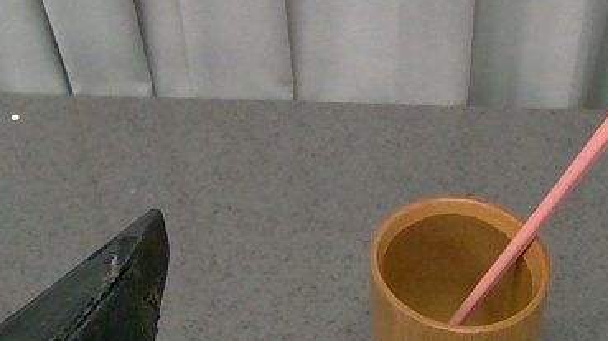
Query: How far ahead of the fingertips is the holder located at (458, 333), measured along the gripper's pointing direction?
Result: About 10.6 centimetres.
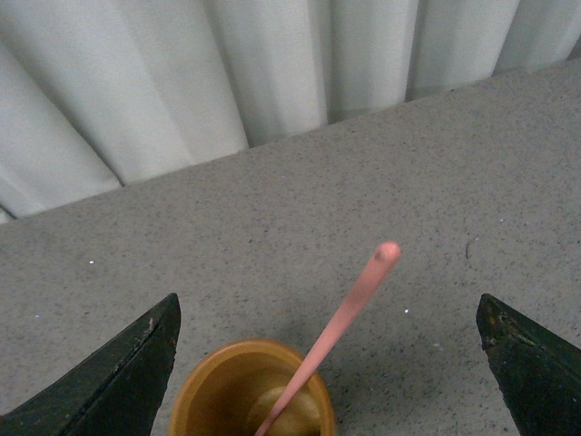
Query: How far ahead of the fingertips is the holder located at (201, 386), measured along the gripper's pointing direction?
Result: About 4.8 centimetres.
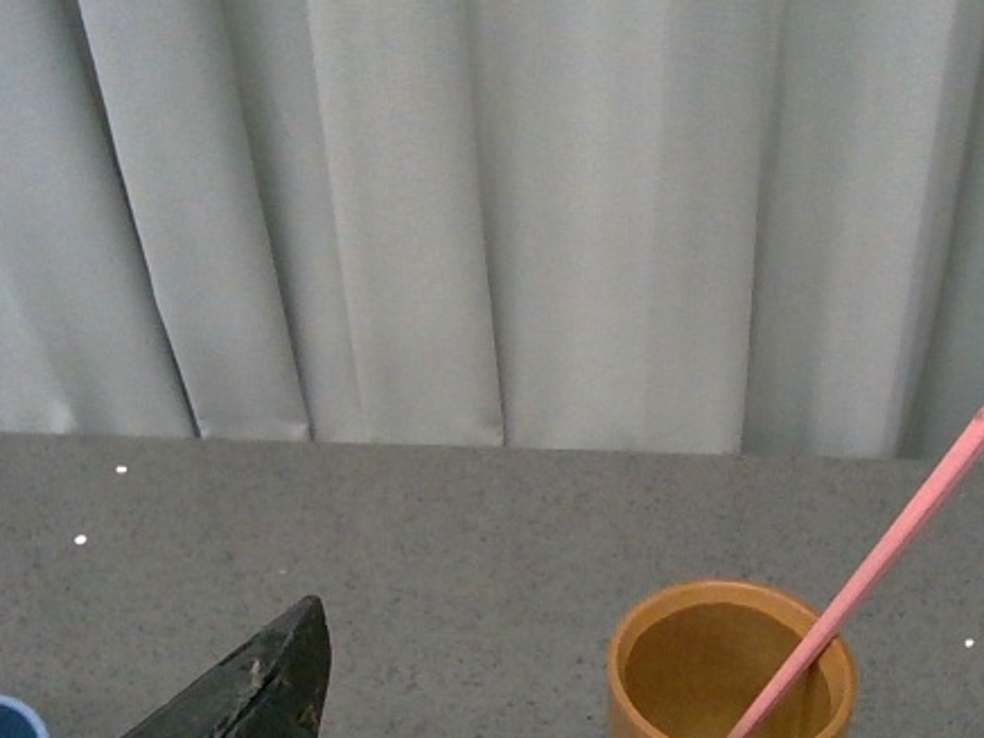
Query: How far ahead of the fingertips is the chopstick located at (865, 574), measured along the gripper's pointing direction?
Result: About 15.5 centimetres.
